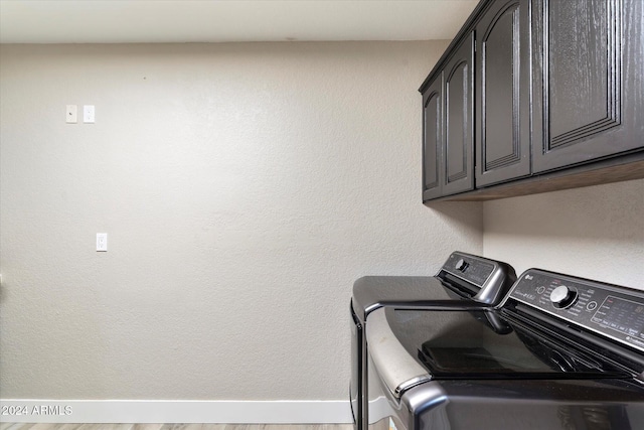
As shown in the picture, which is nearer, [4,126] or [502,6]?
[502,6]

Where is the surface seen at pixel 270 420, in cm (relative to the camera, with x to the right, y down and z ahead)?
(-31, 124, 207)

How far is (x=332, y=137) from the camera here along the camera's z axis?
82.4 inches

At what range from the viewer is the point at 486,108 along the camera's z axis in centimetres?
121

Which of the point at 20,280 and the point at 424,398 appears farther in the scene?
the point at 20,280

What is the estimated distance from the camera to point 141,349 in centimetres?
211

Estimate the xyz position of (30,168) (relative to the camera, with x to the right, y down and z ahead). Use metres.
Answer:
(-1.80, -0.29, 2.12)

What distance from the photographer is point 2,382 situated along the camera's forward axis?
6.90 ft

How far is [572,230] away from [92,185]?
2.53 metres

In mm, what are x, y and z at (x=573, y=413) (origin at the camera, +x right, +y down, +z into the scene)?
(468, 370, 638)

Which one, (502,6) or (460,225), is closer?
(502,6)

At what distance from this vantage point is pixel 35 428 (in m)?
2.02

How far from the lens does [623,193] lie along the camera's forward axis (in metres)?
1.10

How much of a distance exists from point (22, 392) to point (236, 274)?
151cm

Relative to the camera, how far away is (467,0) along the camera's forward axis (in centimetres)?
169

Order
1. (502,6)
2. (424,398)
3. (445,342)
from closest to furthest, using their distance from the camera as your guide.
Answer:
(424,398) < (445,342) < (502,6)

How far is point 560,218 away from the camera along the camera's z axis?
1381mm

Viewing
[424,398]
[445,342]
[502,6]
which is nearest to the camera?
[424,398]

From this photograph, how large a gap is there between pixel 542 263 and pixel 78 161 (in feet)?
8.53

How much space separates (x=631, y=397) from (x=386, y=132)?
1.68 m

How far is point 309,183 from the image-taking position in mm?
2096

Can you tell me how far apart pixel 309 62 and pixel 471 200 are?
1290mm

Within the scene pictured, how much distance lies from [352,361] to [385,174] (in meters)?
1.07
